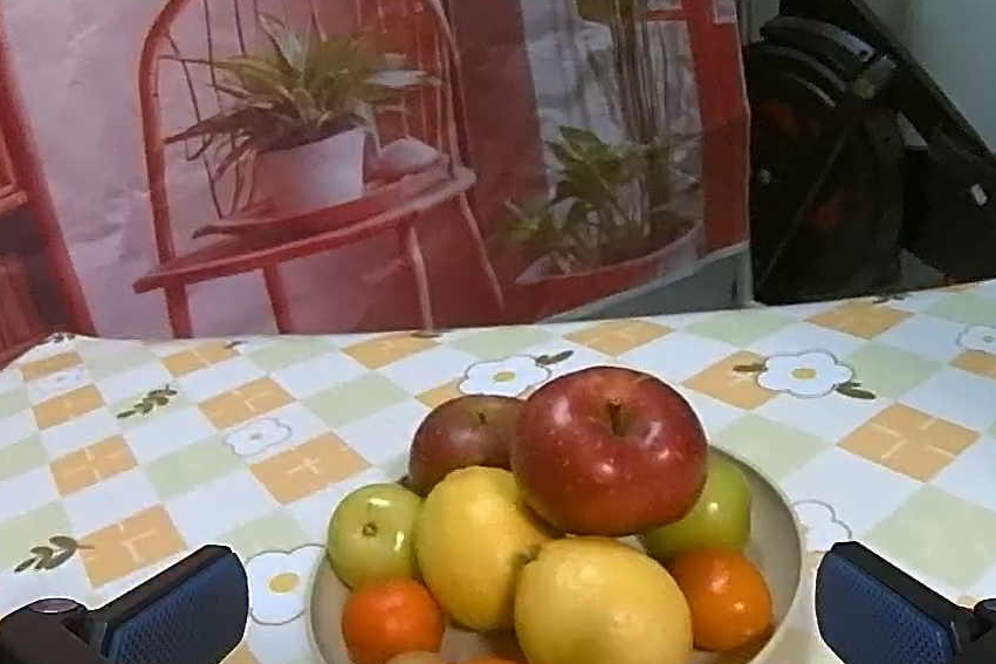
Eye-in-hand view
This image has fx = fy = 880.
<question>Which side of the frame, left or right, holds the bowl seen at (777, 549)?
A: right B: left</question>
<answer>A</answer>
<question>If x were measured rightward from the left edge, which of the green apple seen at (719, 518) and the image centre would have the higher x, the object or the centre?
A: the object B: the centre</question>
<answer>A</answer>
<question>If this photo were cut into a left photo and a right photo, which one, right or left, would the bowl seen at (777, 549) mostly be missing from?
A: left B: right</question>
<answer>A</answer>
